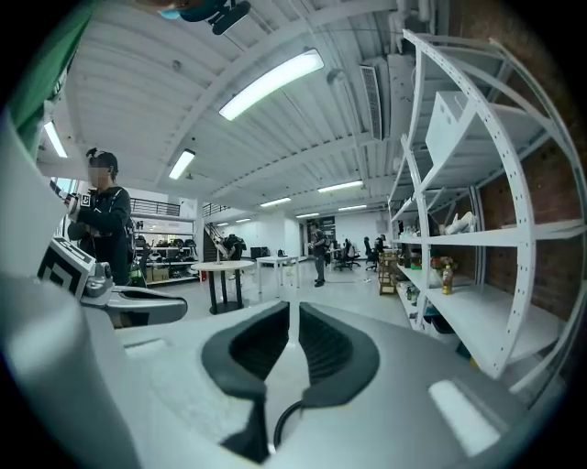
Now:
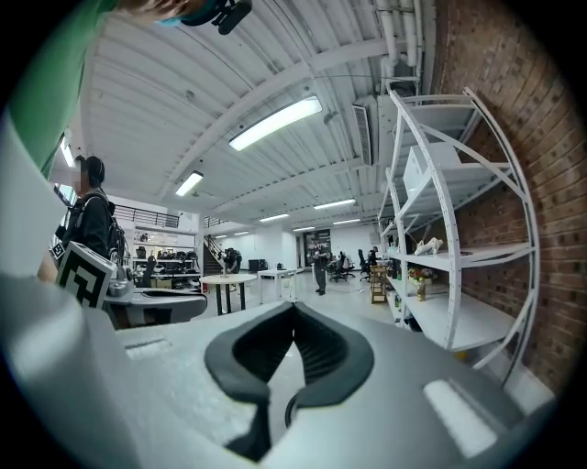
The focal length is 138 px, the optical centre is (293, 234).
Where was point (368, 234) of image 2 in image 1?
[374, 223]
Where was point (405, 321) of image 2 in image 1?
[426, 318]
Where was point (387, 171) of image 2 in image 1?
[403, 139]
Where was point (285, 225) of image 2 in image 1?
[288, 212]
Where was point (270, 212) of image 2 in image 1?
[271, 196]
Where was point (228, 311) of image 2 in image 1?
[225, 301]
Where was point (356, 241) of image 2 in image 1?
[362, 229]
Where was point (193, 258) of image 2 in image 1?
[191, 245]
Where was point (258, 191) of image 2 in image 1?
[257, 173]
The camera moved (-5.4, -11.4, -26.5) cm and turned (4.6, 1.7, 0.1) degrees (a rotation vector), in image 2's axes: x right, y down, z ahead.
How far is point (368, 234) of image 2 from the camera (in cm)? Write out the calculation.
Same point in image 1: (374, 223)
Lens distortion: too large to triangulate
Estimated depth ≈ 530.5 cm
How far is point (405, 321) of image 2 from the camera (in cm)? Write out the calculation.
Same point in image 1: (426, 318)
Lens distortion: too large to triangulate
Estimated depth ≈ 97.8 cm
